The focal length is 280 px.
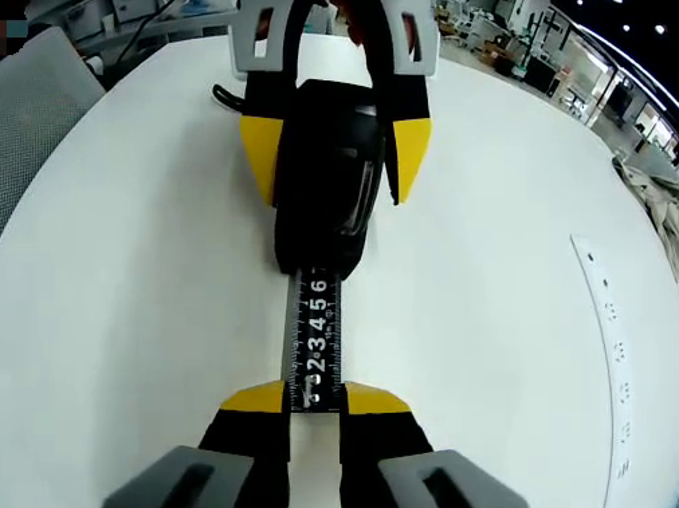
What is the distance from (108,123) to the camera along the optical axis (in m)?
0.214

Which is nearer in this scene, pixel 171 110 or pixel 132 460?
pixel 132 460

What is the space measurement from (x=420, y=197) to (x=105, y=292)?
22.7cm

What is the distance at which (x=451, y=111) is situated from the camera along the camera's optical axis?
30.3cm

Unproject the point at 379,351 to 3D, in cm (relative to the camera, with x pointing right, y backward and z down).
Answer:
(2.1, -14.1, 5.1)

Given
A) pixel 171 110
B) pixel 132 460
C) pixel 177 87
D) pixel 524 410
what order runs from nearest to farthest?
pixel 132 460 < pixel 524 410 < pixel 171 110 < pixel 177 87

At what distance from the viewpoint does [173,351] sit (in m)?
0.122

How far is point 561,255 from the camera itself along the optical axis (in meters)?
0.205

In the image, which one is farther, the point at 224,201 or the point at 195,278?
the point at 224,201

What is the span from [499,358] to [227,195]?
0.207 meters

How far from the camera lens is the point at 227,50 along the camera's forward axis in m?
0.339

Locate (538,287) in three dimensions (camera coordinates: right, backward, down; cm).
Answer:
(15.6, -18.1, 2.6)

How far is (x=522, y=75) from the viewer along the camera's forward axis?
299.0cm

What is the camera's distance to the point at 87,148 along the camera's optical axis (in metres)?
0.191

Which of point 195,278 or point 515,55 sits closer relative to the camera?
point 195,278

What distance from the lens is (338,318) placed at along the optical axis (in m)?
0.132

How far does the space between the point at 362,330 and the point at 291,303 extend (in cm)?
4.0

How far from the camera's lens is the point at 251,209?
0.577ft

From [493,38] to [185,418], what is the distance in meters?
5.339

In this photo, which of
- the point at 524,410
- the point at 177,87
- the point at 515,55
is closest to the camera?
the point at 524,410

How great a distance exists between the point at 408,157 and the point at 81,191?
10.04 inches

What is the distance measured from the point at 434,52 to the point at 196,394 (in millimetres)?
202

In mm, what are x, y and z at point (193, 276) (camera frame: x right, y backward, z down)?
(-82, -145, 13)
